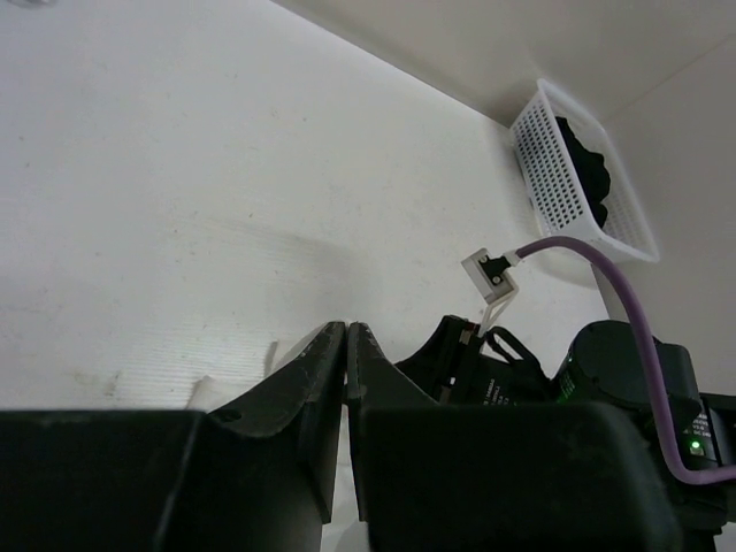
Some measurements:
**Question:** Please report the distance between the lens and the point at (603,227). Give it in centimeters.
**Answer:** 88 cm

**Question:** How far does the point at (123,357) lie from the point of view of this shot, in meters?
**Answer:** 0.33 m

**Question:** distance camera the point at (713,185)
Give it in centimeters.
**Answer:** 77 cm

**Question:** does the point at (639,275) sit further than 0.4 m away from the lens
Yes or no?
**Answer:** yes

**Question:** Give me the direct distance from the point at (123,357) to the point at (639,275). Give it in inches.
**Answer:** 35 in

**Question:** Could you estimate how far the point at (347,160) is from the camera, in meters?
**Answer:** 0.57 m

